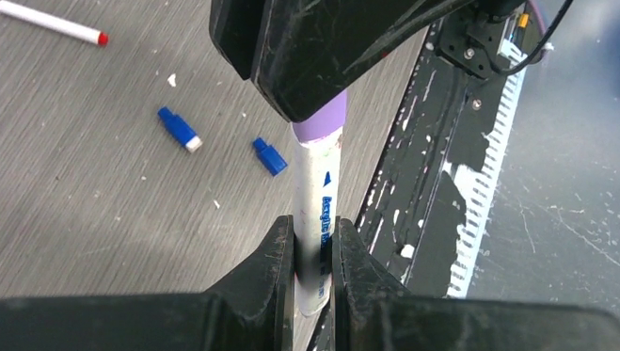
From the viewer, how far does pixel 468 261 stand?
388mm

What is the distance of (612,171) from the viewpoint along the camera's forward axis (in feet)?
1.583

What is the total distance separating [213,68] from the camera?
34.1 cm

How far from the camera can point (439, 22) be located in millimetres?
437

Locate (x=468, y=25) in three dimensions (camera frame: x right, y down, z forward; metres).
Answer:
(0.170, -0.160, 0.432)

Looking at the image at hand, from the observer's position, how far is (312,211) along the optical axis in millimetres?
107

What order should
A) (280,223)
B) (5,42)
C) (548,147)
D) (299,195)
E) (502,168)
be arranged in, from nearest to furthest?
1. (299,195)
2. (280,223)
3. (5,42)
4. (502,168)
5. (548,147)

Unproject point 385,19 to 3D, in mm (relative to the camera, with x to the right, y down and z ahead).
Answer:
(12, -25, 66)

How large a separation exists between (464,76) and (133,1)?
0.326 meters

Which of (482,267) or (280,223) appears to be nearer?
(280,223)

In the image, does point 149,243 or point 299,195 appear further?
point 149,243

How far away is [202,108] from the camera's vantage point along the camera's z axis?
33.2 cm

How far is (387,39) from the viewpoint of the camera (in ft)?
0.228

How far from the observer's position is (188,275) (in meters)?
0.305

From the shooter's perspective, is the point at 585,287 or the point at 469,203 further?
the point at 585,287

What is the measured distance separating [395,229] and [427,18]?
314 mm

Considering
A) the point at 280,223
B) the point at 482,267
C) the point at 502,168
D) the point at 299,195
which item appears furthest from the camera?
the point at 502,168

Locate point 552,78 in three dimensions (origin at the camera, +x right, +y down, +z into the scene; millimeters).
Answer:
(288, -115, 477)

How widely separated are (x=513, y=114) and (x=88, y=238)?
42.7 centimetres

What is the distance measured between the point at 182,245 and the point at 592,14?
0.577 m

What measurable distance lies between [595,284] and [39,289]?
52.4 centimetres

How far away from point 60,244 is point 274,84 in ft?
0.915

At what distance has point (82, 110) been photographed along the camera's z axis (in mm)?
301
